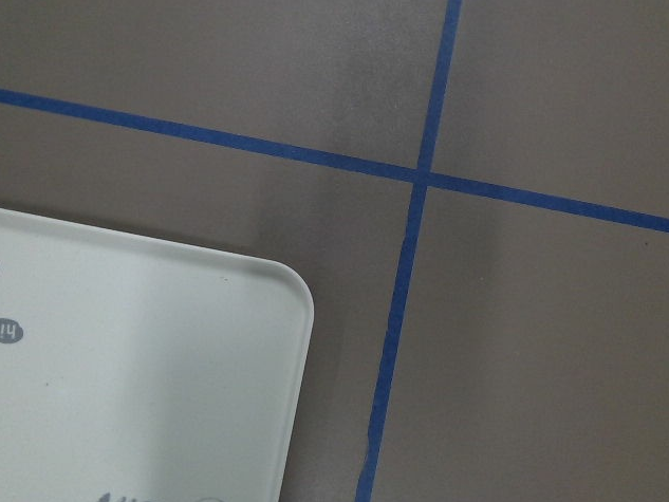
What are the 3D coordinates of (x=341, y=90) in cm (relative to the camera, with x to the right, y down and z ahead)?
(0.5, -11.6, 35.0)

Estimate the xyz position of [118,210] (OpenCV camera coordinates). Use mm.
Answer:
(-150, -28, 340)

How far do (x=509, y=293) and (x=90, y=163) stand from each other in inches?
12.09

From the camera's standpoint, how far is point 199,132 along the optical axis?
0.346 m

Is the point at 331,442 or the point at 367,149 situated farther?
the point at 367,149

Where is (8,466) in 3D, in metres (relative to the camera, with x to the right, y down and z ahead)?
(-0.214, 0.142, 0.319)

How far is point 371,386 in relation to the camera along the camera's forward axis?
330 mm

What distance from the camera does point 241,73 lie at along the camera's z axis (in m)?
0.351

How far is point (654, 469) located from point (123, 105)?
0.445 m

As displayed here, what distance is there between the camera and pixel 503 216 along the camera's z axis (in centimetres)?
34.2

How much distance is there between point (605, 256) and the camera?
340mm

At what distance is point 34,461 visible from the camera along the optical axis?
0.319 m

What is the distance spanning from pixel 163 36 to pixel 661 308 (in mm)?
402

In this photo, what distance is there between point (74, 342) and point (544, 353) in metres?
0.319

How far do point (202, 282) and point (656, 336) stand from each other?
1.031 feet

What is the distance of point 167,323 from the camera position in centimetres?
32.9

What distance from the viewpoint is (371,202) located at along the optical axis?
342 millimetres

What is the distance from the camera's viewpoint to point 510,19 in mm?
357

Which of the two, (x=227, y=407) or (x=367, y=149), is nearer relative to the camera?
(x=227, y=407)

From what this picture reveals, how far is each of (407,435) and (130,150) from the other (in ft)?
0.902
